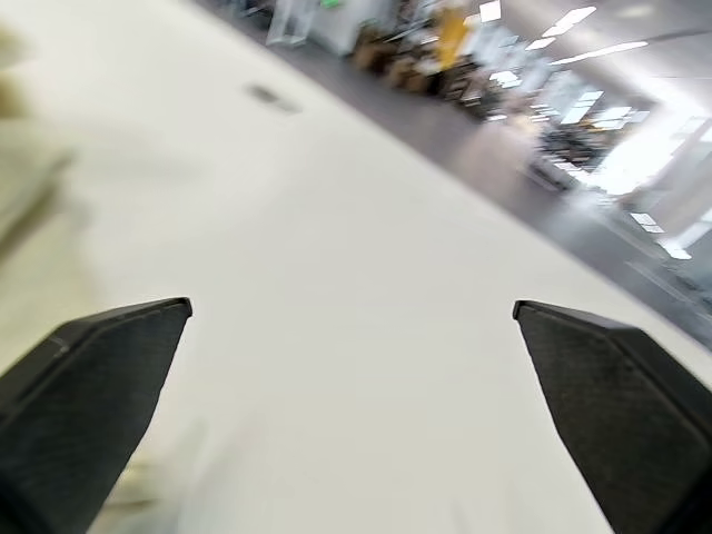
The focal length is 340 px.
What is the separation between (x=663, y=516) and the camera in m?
0.053

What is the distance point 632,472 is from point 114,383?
0.099 meters

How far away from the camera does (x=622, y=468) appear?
61mm

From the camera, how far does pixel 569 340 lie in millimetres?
76

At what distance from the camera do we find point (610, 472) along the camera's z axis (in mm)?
64

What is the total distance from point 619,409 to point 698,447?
0.013 metres

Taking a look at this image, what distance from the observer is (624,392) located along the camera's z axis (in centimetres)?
6.0

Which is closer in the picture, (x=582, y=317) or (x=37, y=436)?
(x=37, y=436)

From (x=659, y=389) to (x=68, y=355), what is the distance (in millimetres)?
98

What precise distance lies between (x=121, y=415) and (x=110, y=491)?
15 mm

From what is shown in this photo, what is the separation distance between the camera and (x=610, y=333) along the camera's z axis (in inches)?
2.56

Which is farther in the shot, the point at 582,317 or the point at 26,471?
the point at 582,317

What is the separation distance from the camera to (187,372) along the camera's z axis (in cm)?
10.8

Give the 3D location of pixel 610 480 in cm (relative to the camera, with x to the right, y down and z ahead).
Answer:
(4.8, 3.7, 6.4)

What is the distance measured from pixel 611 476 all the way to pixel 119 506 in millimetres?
108

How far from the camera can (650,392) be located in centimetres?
5.5

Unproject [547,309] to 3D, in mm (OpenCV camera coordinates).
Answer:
(49, 6, 86)

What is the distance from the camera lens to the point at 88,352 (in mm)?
61

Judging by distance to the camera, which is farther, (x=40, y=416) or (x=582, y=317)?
(x=582, y=317)

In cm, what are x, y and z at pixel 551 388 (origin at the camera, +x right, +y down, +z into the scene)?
(4.8, 2.5, 8.3)
